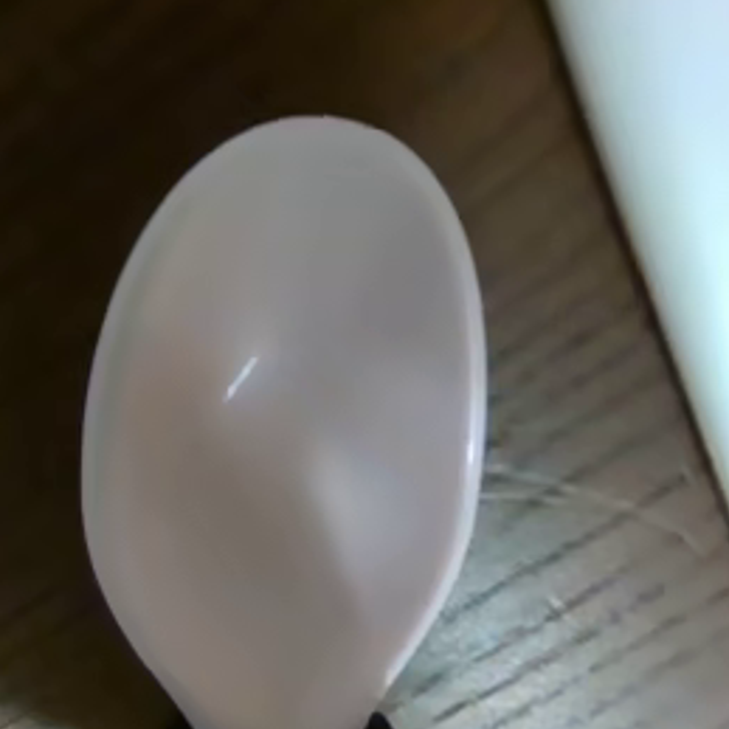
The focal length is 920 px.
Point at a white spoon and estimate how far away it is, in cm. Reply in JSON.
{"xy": [288, 372], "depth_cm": 7.6}
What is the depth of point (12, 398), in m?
0.079
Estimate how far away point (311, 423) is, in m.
0.077
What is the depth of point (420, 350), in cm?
7.6
